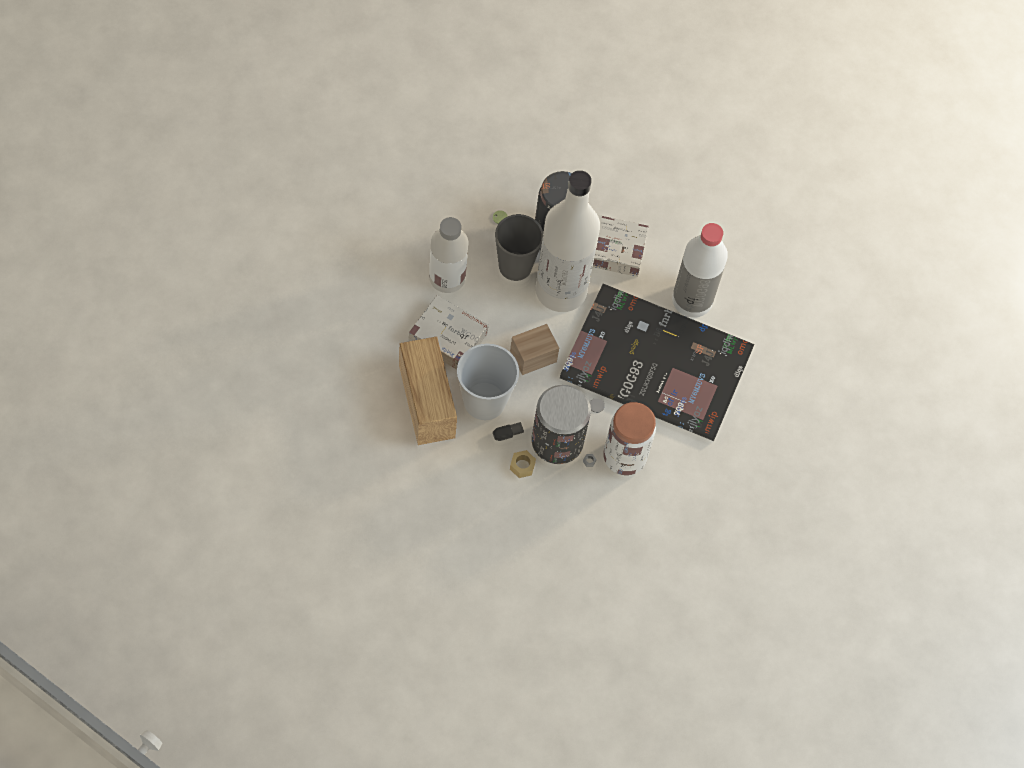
Query: What is the true 3D distance from the cup at 487,380 to the nut at 525,457? I need it in centimeters.
Result: Around 13 cm
Query: Guess how far the nut at 525,457 is from the lens. I need it in centimeters.
Result: Around 277 cm
Query: What's the camera depth reading for the can at 560,424? I need it in centimeters.
Result: Around 268 cm
Query: How far does the can at 560,424 sit from the block at 427,390? I need it in centimeters.
Result: Around 19 cm
Query: How far away from the viewer does the cup at 487,380 sit? I need it in centimeters.
Result: Around 282 cm
